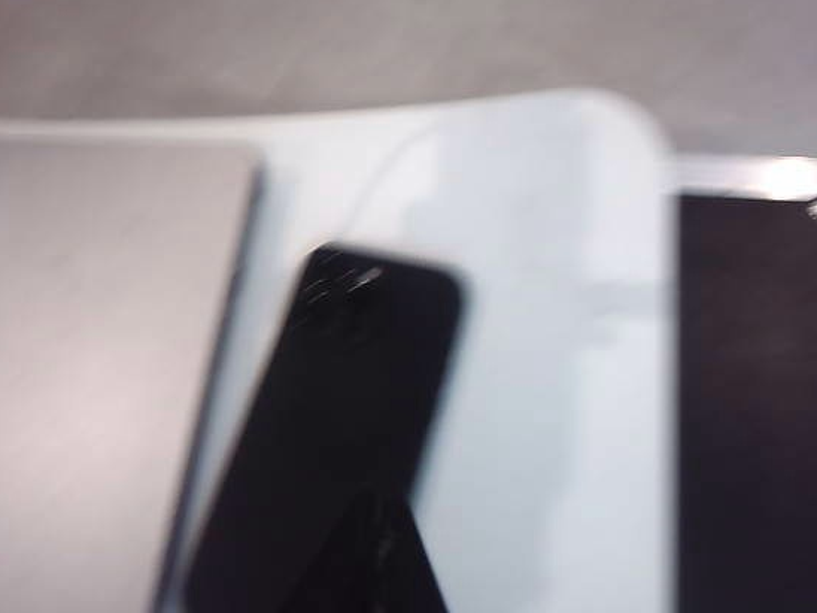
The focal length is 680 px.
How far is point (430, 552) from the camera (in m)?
0.274
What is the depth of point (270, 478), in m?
0.272
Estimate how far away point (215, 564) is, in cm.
26.2
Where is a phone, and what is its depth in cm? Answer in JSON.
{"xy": [343, 404], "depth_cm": 28.4}
